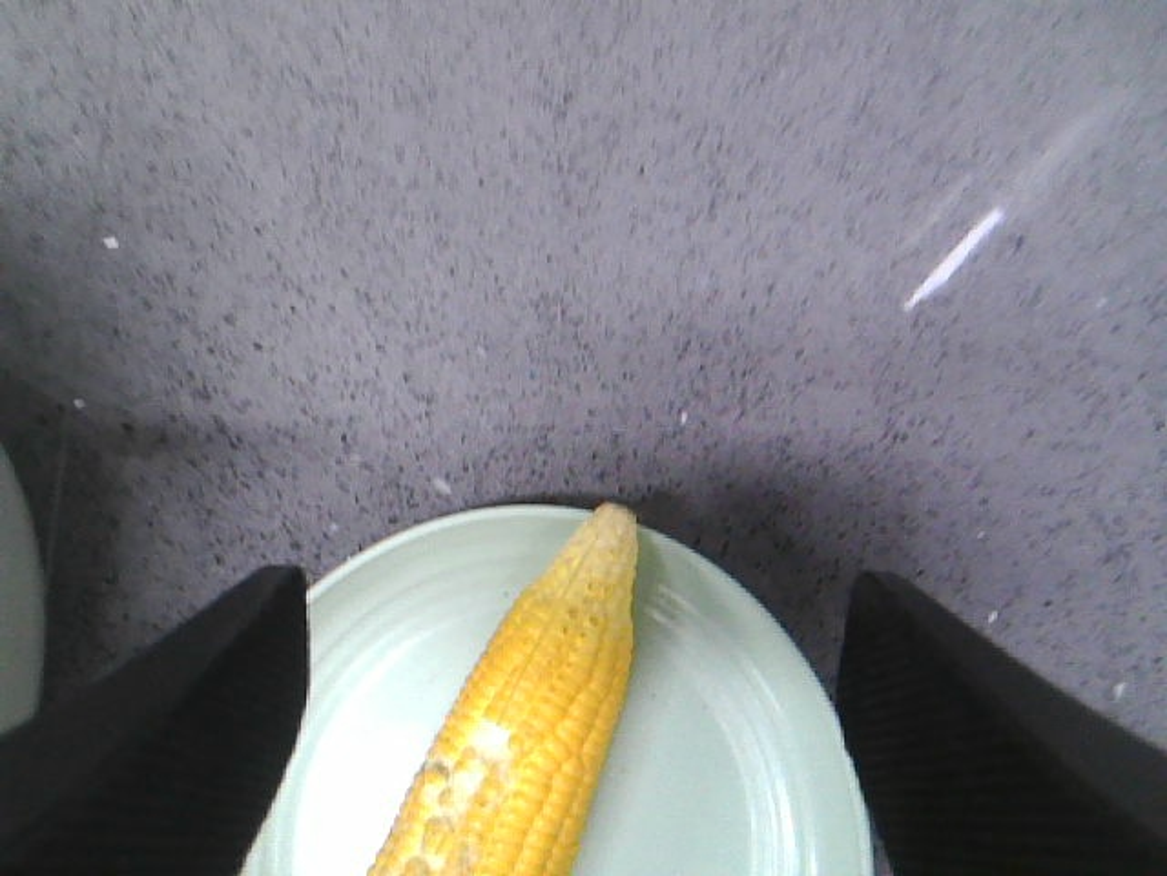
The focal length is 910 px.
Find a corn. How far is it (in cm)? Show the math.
Pixel: (496, 803)
Endpoints: (469, 678), (607, 746)
Size in pixels = √((607 − 469)² + (746 − 678)²) = 154 px
Physical size ≈ 4.3 cm
Distance from the camera = focal length × physical size ÷ size in pixels = 910 × 4.3 ÷ 154 = 25.4 cm
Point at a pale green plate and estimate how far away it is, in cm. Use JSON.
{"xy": [726, 780], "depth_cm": 27.3}
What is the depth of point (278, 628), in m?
0.10
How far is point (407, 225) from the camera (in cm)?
32.2
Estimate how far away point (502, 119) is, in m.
0.34
